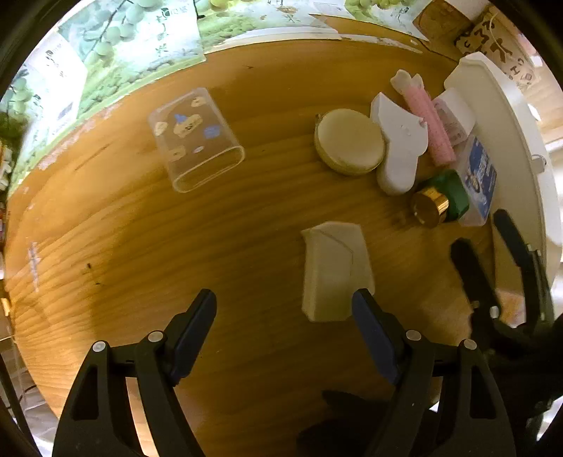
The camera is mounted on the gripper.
[request] How much farther from the viewer is the spot at 366,172 than the spot at 391,315?
[reply] 5.9 cm
[request] does the camera sit more than 7 cm from the spot at 300,365
(yes/no)
[reply] Yes
[request] Compute the depth of the spot at 116,227 in camera coordinates.
[reply] 12.8 cm
[request] How far back from the lens is the spot at 243,225?
[reply] 14.0 cm
[request] Can you tell how far the spot at 340,227 is from the camera?
[reply] 12.2 cm
[request] Tell me the distance between the spot at 366,172 and the spot at 243,225.
[reply] 9.5 cm
[request] how far away is the spot at 143,240 from the camera in this shot
[reply] 13.1 cm
